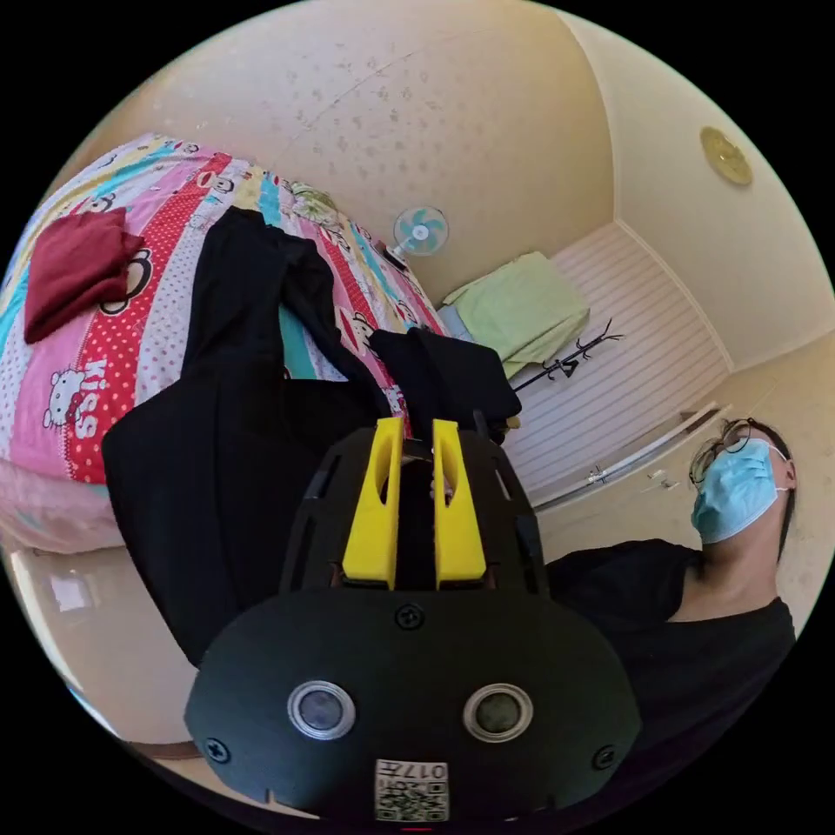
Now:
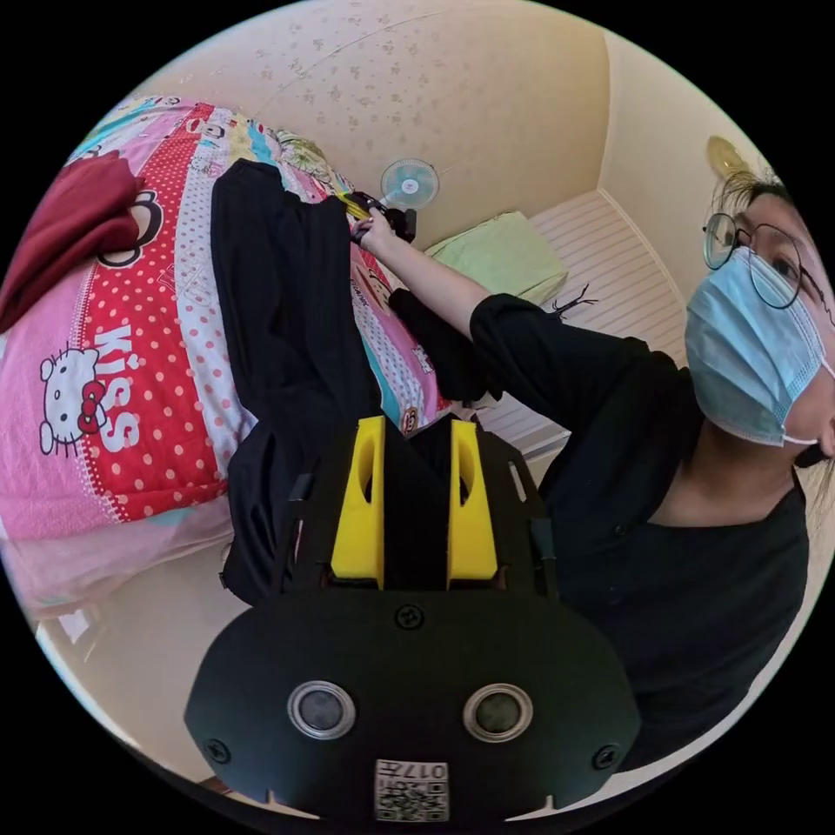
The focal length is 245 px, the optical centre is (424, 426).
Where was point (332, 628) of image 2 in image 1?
on the gripper
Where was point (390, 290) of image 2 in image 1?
[380, 326]
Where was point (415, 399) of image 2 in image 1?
hidden
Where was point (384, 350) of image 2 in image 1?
hidden
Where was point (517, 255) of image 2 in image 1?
[536, 295]
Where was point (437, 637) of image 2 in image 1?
on the gripper
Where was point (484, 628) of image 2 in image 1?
on the gripper
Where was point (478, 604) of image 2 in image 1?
on the gripper
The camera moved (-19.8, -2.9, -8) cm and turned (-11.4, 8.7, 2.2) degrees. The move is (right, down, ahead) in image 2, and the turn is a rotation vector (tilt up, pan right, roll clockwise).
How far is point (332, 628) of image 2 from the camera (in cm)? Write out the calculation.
Match in image 1: it moves with the camera, so can't triangulate
Estimated depth ≈ 4.2 cm
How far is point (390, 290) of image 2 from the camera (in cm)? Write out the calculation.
Match in image 1: (380, 326)
Lens distortion: too large to triangulate
Estimated depth ≈ 89.0 cm
